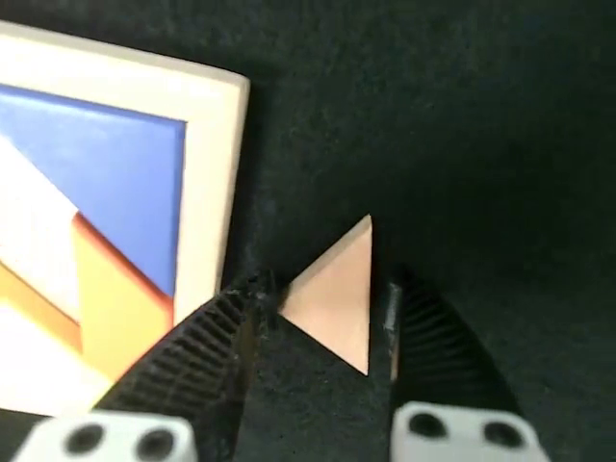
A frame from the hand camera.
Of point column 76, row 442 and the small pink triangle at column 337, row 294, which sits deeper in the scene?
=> The small pink triangle at column 337, row 294
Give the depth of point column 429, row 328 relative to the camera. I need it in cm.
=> 10.0cm
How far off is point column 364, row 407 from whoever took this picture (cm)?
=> 14.3cm
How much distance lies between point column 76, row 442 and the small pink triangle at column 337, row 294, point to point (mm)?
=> 64mm
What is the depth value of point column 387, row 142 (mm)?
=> 92mm
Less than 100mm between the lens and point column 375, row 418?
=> No
